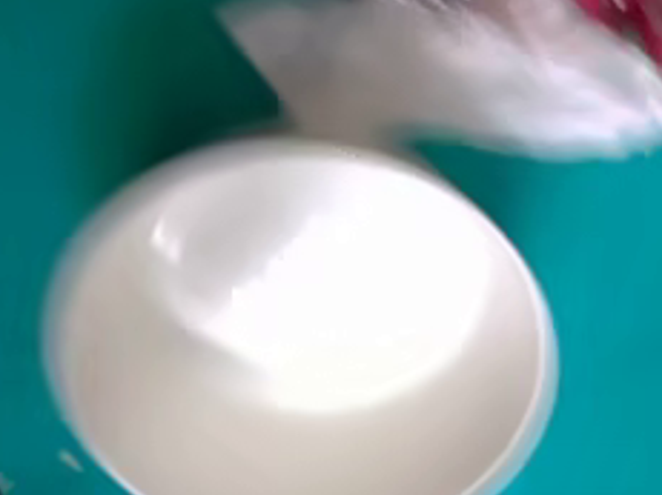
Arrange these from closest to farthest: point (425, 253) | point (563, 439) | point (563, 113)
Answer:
point (563, 113)
point (425, 253)
point (563, 439)

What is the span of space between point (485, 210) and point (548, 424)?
0.262 ft

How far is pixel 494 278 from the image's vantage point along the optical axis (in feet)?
0.856

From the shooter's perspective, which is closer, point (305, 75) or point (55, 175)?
point (305, 75)

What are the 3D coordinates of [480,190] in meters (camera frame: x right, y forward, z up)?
(0.041, 0.253, 0.016)

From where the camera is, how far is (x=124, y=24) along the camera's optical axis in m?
0.235

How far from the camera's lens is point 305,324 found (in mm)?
274

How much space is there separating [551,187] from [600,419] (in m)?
0.084

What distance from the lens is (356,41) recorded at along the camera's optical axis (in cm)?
21.7

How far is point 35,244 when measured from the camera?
0.876 feet

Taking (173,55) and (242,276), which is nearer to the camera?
(173,55)

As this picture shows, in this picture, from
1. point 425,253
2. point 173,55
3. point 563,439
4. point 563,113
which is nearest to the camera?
point 563,113

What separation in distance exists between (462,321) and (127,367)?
95 mm

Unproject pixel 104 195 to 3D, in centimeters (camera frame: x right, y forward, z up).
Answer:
(-6.2, 25.9, 1.4)

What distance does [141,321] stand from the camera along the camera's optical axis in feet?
0.859

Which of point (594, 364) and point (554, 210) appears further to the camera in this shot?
point (594, 364)

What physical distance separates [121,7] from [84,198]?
0.056 m

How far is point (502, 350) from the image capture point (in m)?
0.263

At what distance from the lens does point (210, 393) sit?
27.5 centimetres

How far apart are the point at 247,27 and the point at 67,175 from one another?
6.8 centimetres

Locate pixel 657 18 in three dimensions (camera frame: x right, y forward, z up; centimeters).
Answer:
(6.8, 18.8, 4.8)

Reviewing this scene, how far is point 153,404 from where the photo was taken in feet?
0.844
